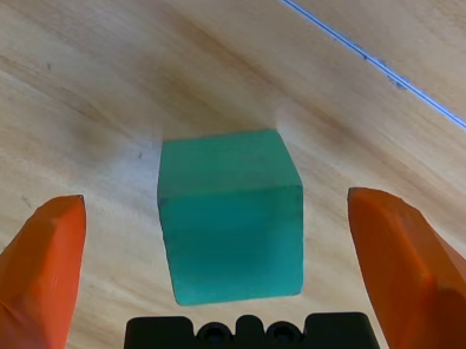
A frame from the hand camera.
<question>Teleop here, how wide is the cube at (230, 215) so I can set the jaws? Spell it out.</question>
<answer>Thirty-nine millimetres</answer>
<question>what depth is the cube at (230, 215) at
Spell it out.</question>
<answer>One hundred thirty millimetres</answer>
